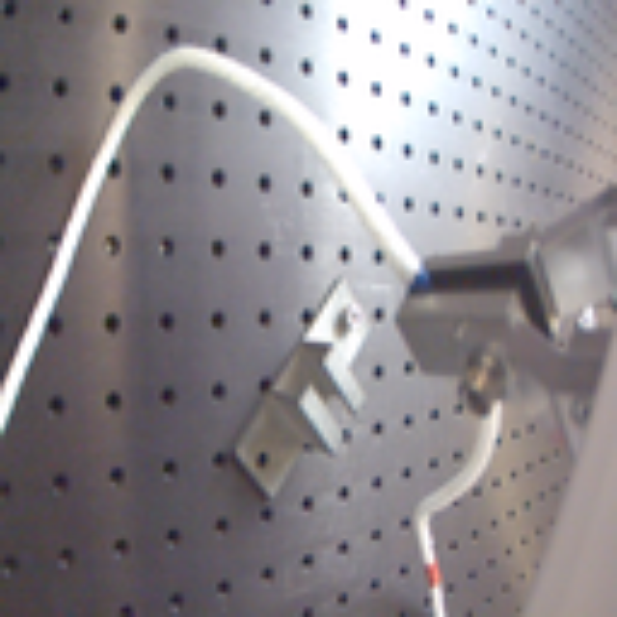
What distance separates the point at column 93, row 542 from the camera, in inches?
8 in
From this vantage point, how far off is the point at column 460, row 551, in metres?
0.34 m
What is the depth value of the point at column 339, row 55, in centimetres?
27 cm
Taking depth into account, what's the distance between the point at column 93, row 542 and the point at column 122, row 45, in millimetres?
161 mm
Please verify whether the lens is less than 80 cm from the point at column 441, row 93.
Yes
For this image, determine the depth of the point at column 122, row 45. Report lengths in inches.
8 in
